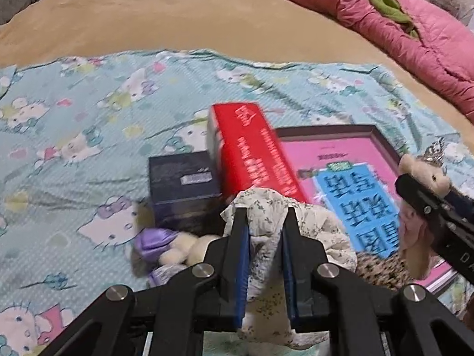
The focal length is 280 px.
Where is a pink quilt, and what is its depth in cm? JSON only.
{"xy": [429, 51], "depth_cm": 85.7}
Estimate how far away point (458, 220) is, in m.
0.145
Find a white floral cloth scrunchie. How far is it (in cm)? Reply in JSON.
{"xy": [270, 236], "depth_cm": 10.6}
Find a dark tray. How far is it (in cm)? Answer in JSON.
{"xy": [379, 139], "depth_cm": 48.5}
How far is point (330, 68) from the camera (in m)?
0.693
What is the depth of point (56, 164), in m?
0.312
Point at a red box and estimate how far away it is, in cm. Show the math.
Location: (252, 152)
Opposite edges: (215, 168), (281, 145)
Span in pixels = √((281 - 215)² + (168 - 145)²) = 70 px
True span ≈ 7.8 cm
Depth = focal length · true span / span in pixels = 280 · 7.8 / 70 = 31.2 cm
